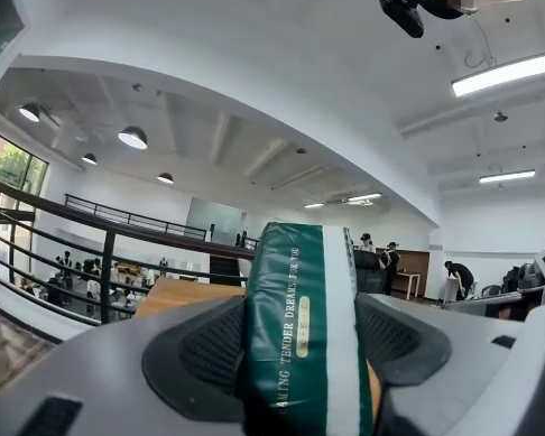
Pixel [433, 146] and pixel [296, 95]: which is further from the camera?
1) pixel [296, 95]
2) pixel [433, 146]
2)

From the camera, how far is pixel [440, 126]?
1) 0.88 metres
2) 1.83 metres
2)

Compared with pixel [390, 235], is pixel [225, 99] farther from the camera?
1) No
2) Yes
1)

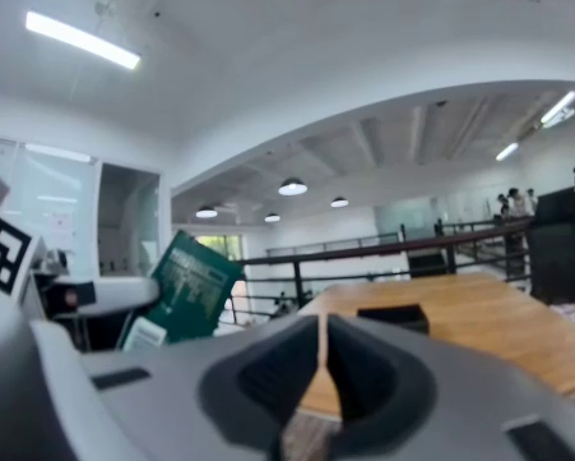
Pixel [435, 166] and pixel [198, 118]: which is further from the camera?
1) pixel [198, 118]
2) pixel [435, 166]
2)

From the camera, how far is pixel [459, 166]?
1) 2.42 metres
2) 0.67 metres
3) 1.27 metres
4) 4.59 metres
4)

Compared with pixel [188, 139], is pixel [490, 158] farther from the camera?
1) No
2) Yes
2)

